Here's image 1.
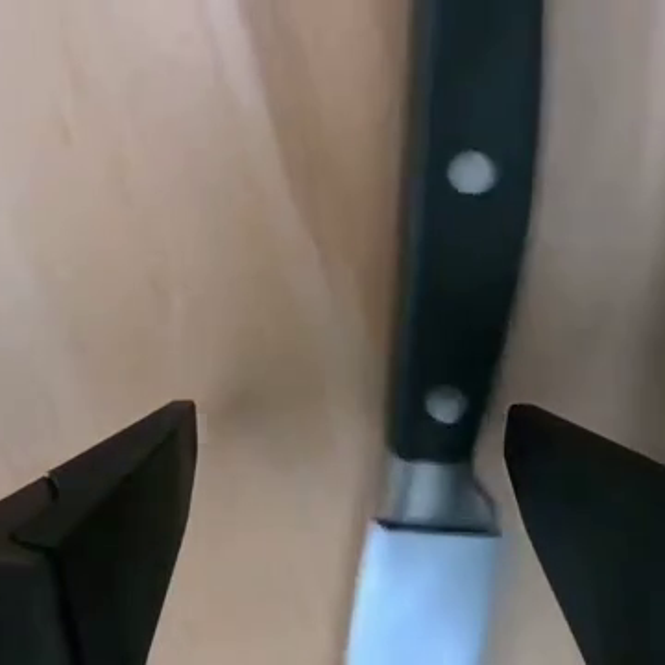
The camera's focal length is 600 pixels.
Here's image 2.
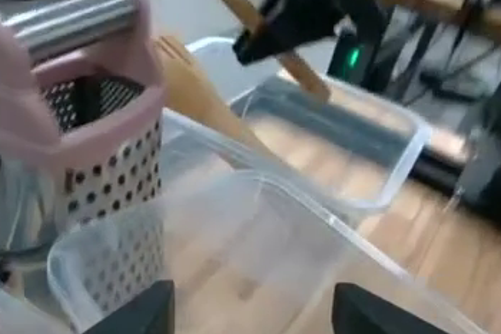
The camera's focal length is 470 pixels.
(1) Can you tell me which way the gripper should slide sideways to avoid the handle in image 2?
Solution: Right.
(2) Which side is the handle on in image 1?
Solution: Right.
